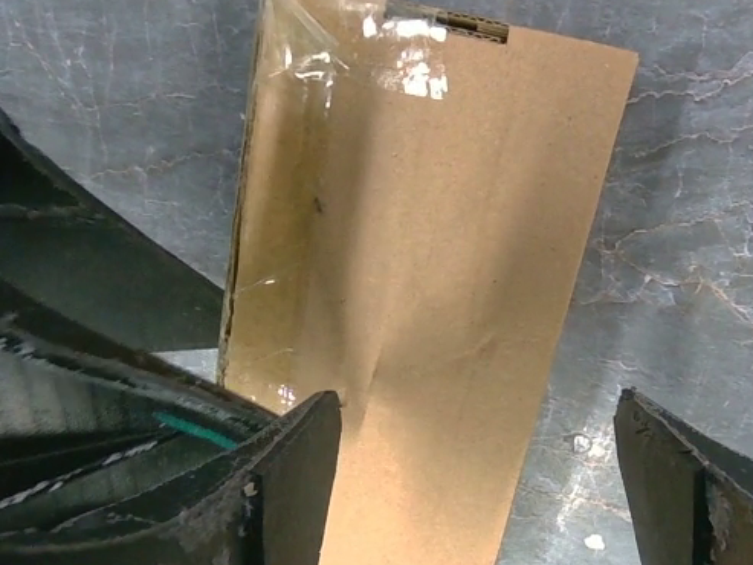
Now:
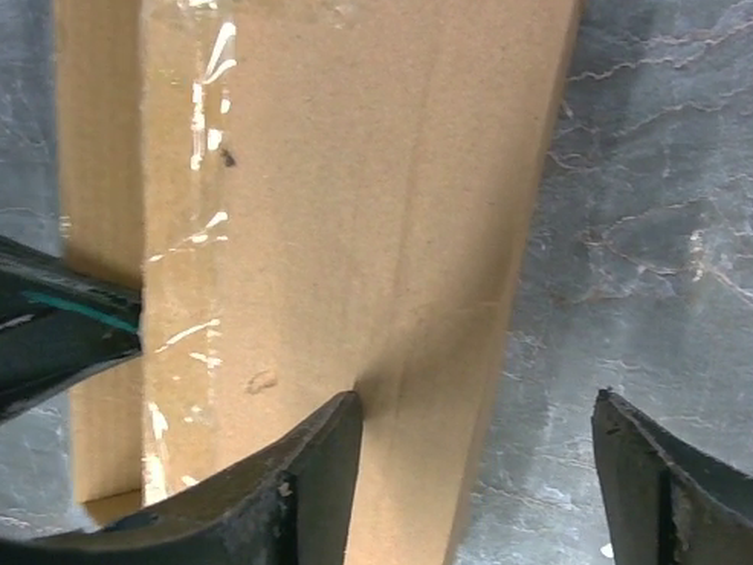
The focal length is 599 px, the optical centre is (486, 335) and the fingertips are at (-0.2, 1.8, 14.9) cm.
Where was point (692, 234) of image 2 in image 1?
[696, 251]
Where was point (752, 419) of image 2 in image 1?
[734, 425]
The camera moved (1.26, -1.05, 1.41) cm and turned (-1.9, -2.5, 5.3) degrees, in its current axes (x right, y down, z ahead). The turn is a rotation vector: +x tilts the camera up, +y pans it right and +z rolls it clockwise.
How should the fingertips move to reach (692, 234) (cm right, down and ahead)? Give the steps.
Same point in image 1: (696, 251)
Lens distortion: small
With the camera's turn undone = (696, 251) rotated by (1.9, 2.5, -5.3) degrees = (717, 208)
Parallax in y = 208 - 234 = -26 px
Pixels from centre = 208 - 335 = -127 px
Depth = (focal length * move down - pixels from centre * move ahead) / parallax = (599 * (-1.05) - (-127) * 1.41) / (-26) = (-628.95 - (-179.07)) / (-26) = -449.88 / (-26) = 17.3 cm
Right of the camera = (x - centre x) * depth / focal length = (692 - 486) * 17.3 / 599 = 5.9 cm
Down from the camera = (y - centre y) * depth / focal length = (234 - 335) * 17.3 / 599 = -2.9 cm
Offset = (right, down, depth) - fingertips = (5.9, -2.9, 17.3) - (-0.2, 1.8, 14.9) = (6.1, -4.7, 2.4) cm
Is that point where the fingertips would close? no
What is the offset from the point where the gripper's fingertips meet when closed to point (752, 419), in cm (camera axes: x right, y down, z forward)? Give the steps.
Same point in image 1: (734, 425)
Lens distortion: small
With the camera's turn undone = (734, 425) rotated by (1.9, 2.5, -5.3) degrees = (771, 382)
Parallax in y = 382 - 419 = -37 px
Pixels from centre = 382 - 335 = 47 px
Depth = (focal length * move down - pixels from centre * move ahead) / parallax = (599 * (-1.05) - 47 * 1.41) / (-37) = (-628.95 - 66.27) / (-37) = -695.22 / (-37) = 18.8 cm
Right of the camera = (x - centre x) * depth / focal length = (752 - 486) * 18.8 / 599 = 8.3 cm
Down from the camera = (y - centre y) * depth / focal length = (419 - 335) * 18.8 / 599 = 2.6 cm
Offset = (right, down, depth) - fingertips = (8.3, 2.6, 18.8) - (-0.2, 1.8, 14.9) = (8.5, 0.8, 3.9) cm
Is that point where the fingertips would close? no
